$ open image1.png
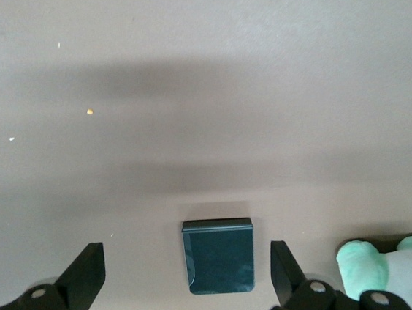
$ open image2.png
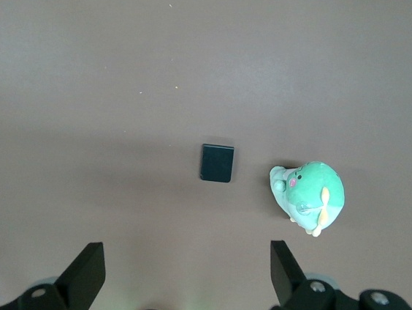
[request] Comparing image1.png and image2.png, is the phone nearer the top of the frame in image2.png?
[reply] yes
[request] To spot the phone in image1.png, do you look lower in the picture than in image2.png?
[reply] yes
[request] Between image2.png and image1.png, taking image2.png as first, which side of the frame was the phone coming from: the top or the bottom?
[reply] the top
